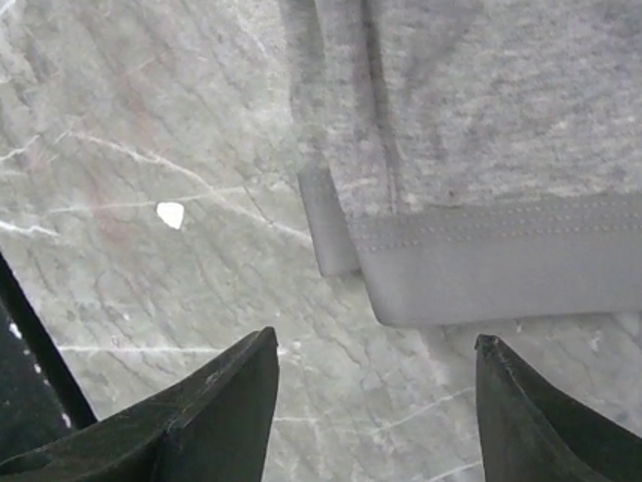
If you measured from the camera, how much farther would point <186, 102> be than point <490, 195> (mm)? 33 mm.
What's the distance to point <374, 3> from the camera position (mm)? 168 mm.
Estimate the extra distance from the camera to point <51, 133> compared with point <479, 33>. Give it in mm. 71 mm.
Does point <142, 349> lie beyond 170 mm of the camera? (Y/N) Y.
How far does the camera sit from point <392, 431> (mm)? 207 mm.
